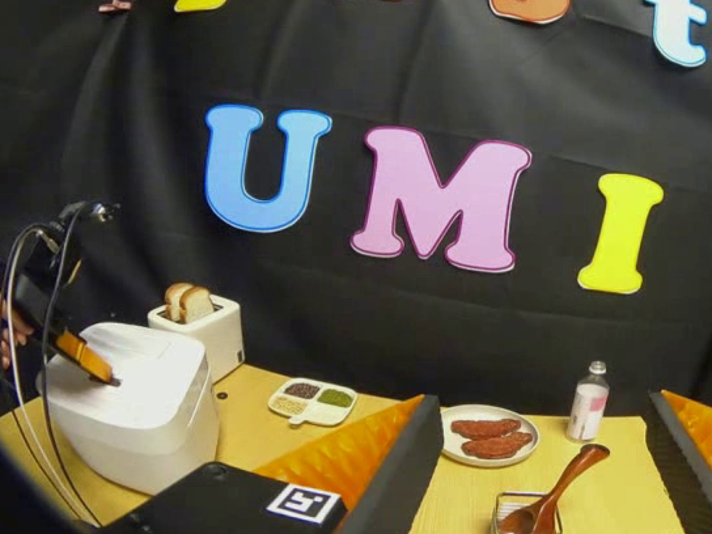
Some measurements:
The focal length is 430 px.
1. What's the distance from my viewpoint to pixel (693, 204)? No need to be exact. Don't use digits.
twenty-nine inches
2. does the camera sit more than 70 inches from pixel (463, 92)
no
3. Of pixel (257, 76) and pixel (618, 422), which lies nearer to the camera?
pixel (618, 422)
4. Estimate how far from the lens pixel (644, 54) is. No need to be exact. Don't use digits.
twenty-eight inches
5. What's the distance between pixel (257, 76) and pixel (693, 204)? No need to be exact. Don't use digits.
forty-three inches
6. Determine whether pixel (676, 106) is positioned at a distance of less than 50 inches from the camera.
yes
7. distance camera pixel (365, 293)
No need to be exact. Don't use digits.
thirty-seven inches
